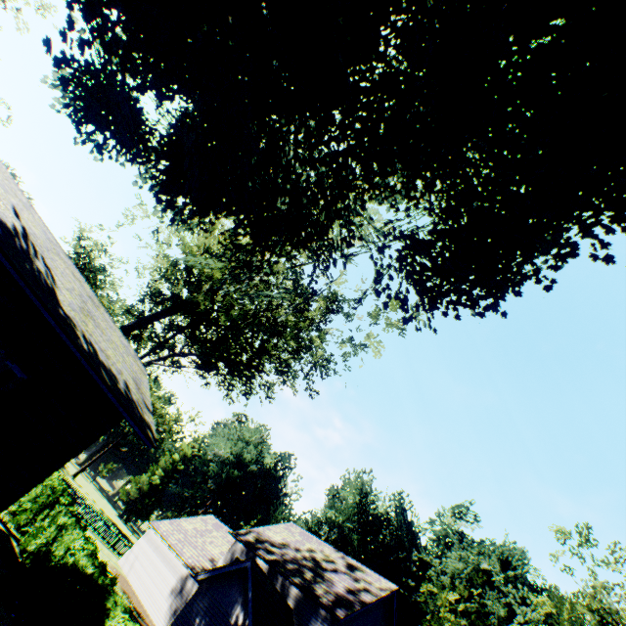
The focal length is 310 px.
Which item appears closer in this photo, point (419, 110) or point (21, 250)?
point (21, 250)

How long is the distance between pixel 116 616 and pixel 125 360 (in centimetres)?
676

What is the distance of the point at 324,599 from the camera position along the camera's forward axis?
19391 mm

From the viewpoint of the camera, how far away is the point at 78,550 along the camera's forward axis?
37.6 ft

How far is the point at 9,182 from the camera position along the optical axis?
31.4 ft

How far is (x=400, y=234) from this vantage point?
713 centimetres

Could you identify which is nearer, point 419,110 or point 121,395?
point 121,395

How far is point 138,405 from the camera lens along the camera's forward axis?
8.12 metres

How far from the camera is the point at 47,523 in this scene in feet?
41.9

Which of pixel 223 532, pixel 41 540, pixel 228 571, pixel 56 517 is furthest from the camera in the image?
pixel 223 532

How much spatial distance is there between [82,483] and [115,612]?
66380 mm

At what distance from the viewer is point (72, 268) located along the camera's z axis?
1098cm

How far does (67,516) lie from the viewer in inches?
496

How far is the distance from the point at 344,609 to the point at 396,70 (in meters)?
26.9

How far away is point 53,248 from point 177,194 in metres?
4.17

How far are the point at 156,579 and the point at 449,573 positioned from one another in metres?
46.6

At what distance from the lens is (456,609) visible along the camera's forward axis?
45.0m

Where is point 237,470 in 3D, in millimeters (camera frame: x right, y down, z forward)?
(-17559, 36590, 72500)

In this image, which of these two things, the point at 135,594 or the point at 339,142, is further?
the point at 135,594

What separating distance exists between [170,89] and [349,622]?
91.8 feet

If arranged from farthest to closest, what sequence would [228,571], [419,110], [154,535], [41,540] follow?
[154,535] → [228,571] → [41,540] → [419,110]

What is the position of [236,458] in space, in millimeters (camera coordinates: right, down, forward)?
(-18444, 34892, 75188)

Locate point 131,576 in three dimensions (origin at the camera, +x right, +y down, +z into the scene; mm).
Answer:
(-15099, 21936, 26047)
